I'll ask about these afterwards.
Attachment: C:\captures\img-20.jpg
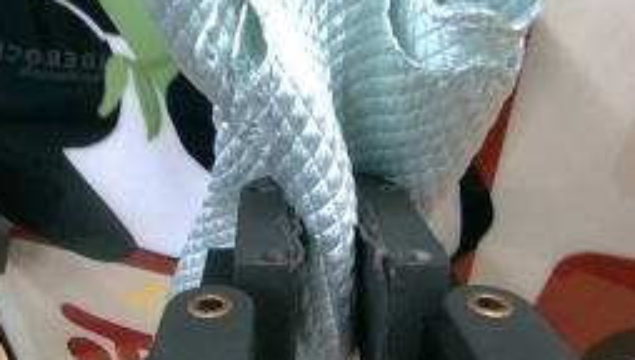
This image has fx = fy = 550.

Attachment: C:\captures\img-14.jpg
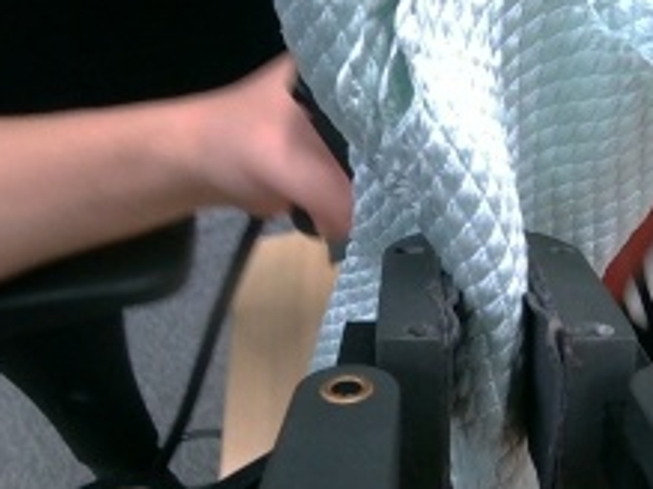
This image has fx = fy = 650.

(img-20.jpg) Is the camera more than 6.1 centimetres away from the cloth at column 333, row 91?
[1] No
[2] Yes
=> [2]
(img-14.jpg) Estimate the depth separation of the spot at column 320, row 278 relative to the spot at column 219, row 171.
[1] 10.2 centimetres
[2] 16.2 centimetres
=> [2]
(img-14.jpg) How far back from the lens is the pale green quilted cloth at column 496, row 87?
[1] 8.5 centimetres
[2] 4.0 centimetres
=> [1]
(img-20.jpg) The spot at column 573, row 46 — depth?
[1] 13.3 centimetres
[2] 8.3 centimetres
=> [2]
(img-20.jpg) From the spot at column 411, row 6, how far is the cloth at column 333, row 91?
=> 1.7 centimetres
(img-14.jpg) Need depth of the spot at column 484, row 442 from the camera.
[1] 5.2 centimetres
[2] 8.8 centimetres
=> [2]
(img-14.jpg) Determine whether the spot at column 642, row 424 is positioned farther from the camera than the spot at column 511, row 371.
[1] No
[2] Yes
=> [1]
